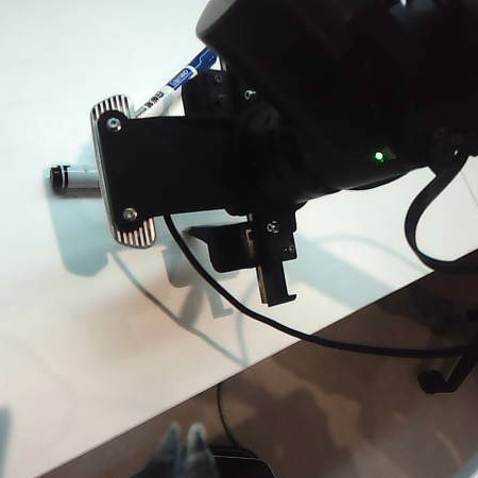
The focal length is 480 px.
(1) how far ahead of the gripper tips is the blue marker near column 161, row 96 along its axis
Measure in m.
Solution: Approx. 0.325 m.
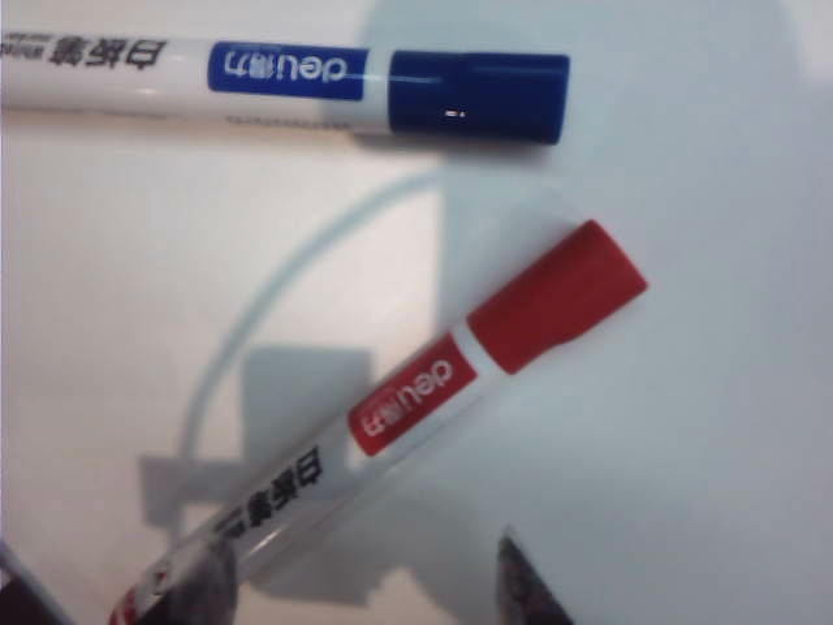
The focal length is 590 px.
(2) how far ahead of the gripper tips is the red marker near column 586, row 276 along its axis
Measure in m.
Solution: Approx. 0.034 m.
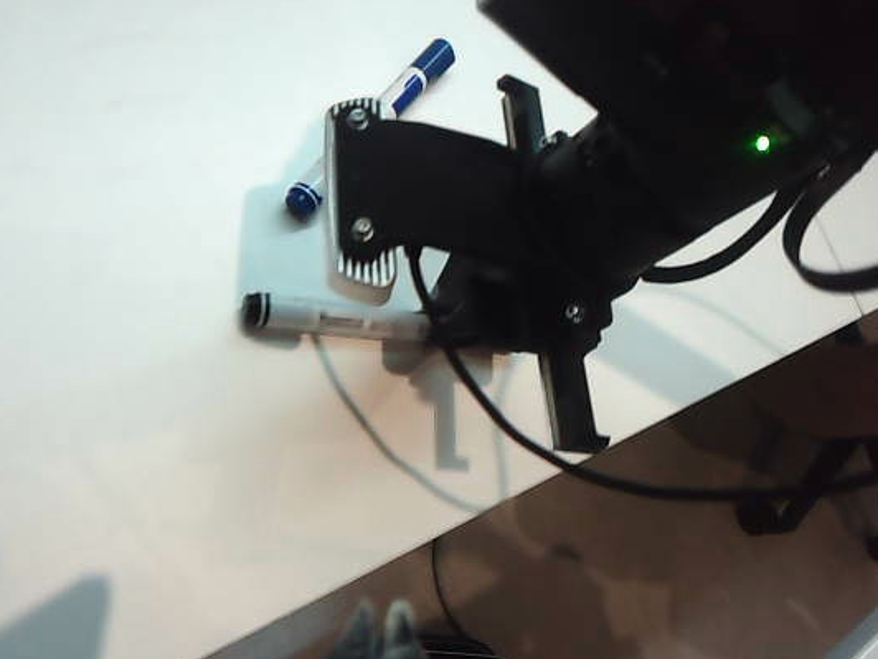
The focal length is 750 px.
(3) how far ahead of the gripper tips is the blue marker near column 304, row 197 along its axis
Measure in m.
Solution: Approx. 0.276 m.
